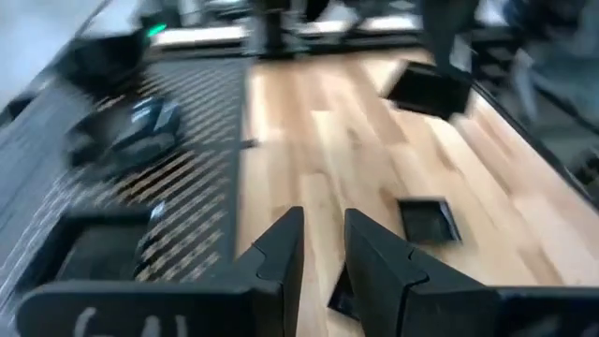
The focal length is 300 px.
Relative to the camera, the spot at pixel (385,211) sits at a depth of 39.0 centimetres.
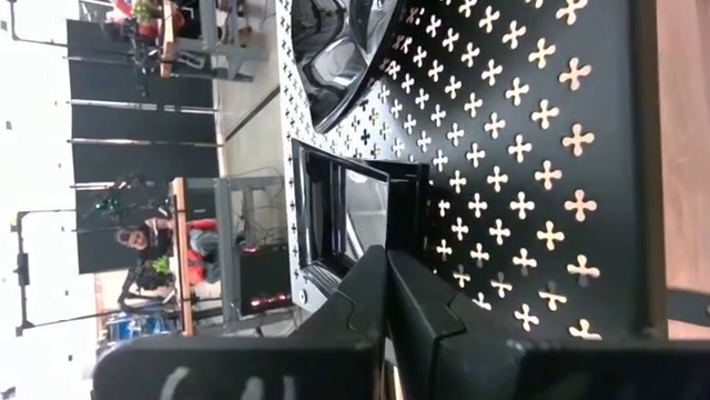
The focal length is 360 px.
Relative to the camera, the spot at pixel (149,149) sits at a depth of 414.1 centimetres.
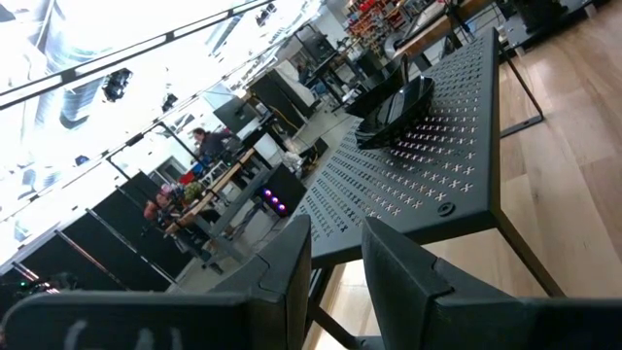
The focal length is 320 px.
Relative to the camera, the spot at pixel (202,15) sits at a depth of 354.8 centimetres.
